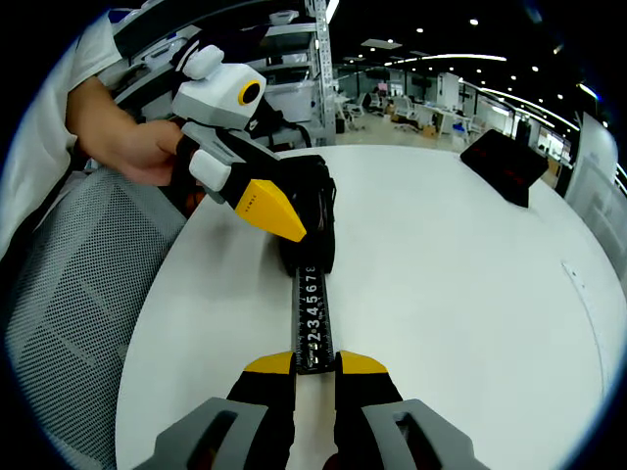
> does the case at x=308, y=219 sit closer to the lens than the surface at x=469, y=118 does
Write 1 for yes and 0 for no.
1
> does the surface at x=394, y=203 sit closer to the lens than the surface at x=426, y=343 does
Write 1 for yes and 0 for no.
0
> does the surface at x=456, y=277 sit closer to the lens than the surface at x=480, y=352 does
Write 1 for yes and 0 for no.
0
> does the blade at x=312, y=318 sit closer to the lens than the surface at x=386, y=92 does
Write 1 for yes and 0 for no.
1
